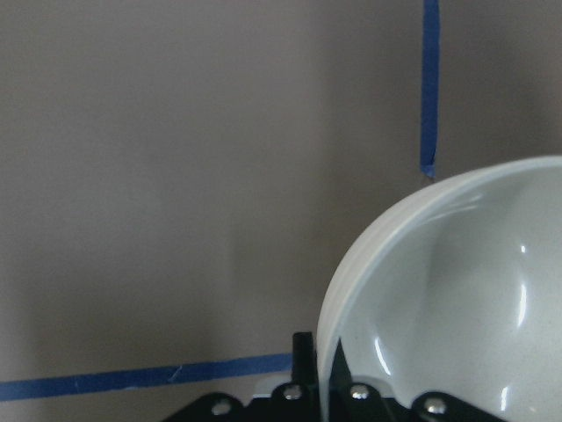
1. Where along the depth axis is the point at (x=398, y=305), counting from the camera?
a) 21 cm b) 30 cm c) 64 cm d) 44 cm
a)
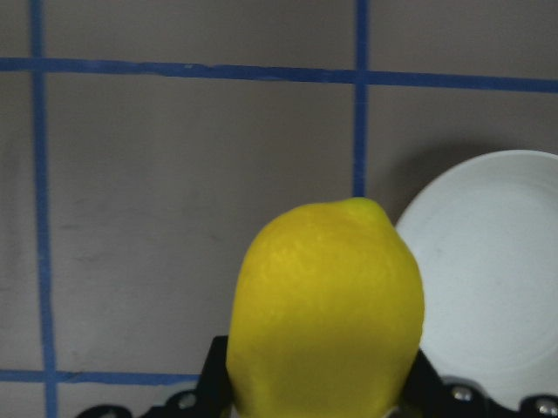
2. Where along the depth axis is the point at (x=421, y=90), counting from the camera?
a) 21 cm b) 43 cm c) 15 cm d) 30 cm
d)
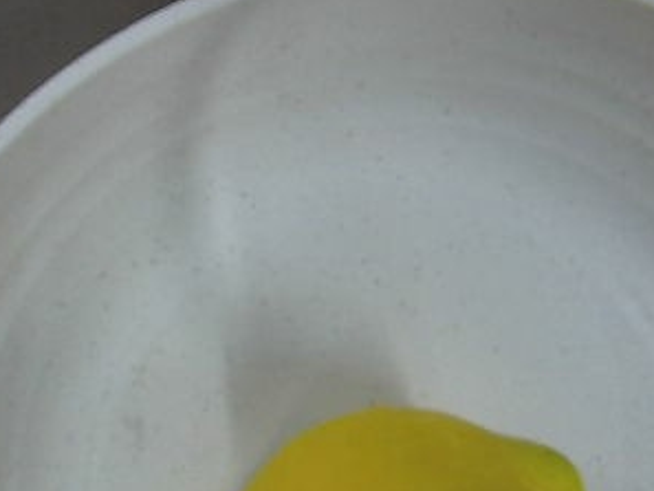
3. Where along the depth axis is the point at (x=637, y=53), counting from the camera?
a) 36 cm b) 74 cm c) 17 cm
c)
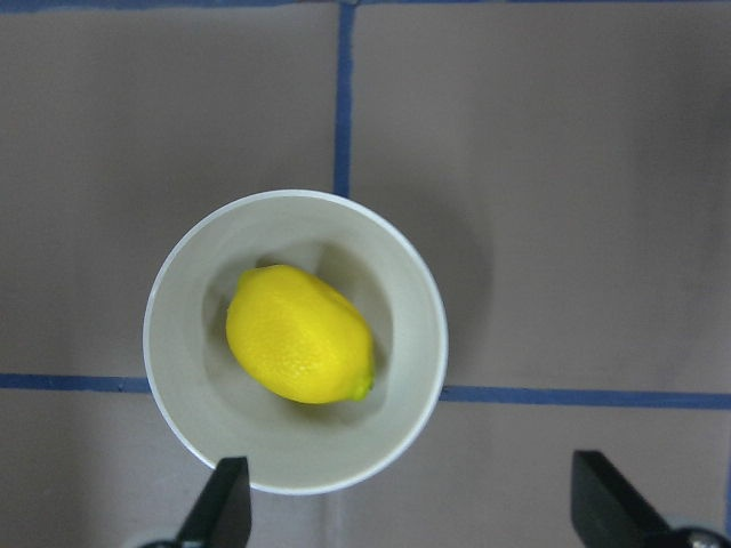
4. Where along the depth axis is the point at (x=38, y=109), counting from the camera?
a) 64 cm b) 33 cm
b)
